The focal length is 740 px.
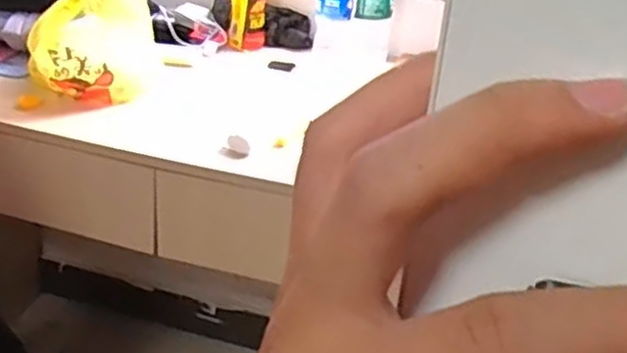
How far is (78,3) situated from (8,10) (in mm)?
225

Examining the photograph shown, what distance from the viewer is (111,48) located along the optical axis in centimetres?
108.4

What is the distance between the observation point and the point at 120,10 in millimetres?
1081

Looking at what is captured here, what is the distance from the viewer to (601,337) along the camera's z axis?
0.431ft

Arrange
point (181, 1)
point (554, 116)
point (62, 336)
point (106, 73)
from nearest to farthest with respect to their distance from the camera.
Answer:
point (554, 116)
point (106, 73)
point (181, 1)
point (62, 336)

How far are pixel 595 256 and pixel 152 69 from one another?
2.712ft

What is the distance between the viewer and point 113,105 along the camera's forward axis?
1112mm

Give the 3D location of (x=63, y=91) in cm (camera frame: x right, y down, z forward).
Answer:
(-37.3, -12.6, 107.7)

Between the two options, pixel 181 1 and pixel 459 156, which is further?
pixel 181 1

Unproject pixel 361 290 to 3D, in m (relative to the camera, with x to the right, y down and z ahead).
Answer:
(0.009, 0.022, 0.147)

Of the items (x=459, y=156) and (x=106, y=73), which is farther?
(x=106, y=73)

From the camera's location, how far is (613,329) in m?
0.132

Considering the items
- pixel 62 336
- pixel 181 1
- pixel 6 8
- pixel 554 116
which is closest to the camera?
pixel 554 116

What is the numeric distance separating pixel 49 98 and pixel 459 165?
1042 millimetres

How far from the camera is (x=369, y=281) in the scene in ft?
0.480

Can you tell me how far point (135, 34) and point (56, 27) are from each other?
0.120 m

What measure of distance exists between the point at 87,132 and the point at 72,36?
0.515ft

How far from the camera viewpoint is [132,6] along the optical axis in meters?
1.099

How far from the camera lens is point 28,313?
1.839 meters

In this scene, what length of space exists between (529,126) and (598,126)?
1.1 cm

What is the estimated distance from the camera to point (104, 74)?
1.071m

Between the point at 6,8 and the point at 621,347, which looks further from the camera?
the point at 6,8

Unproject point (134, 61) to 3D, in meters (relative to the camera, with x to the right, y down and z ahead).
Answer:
(-0.279, -0.180, 1.134)
